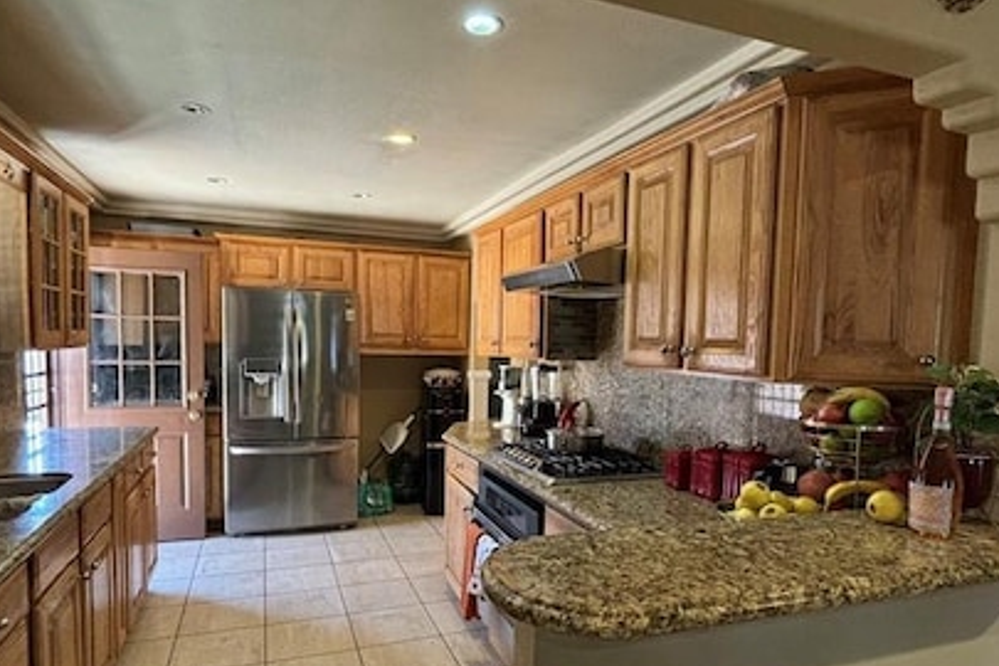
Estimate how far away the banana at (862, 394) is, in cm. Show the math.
Endpoints: (830, 394), (889, 403)
Real size ≈ 16.3 cm
Apparent size = √((889 − 830)² + (403 − 394)²) = 60 px
Focal length ≈ 650 px
Distance from the camera = focal length × real size / apparent size = 650 × 16.3 / 60 = 176.6 cm
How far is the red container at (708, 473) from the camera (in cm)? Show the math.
Endpoints: (710, 445), (708, 500)
Real size ≈ 20.2 cm
Apparent size = √((710 − 708)² + (500 − 445)²) = 55 px
Distance from the camera = focal length × real size / apparent size = 650 × 20.2 / 55 = 238.7 cm
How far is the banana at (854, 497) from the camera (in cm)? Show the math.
Endpoints: (823, 495), (896, 494)
Real size ≈ 18.2 cm
Apparent size = √((896 − 823)² + (495 − 494)²) = 73 px
Distance from the camera = focal length × real size / apparent size = 650 × 18.2 / 73 = 162.1 cm
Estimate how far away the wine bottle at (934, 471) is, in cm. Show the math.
Endpoints: (941, 386), (931, 537)
Real size ≈ 31.8 cm
Apparent size = √((941 − 931)² + (537 − 386)²) = 151 px
Distance from the camera = focal length × real size / apparent size = 650 × 31.8 / 151 = 136.9 cm
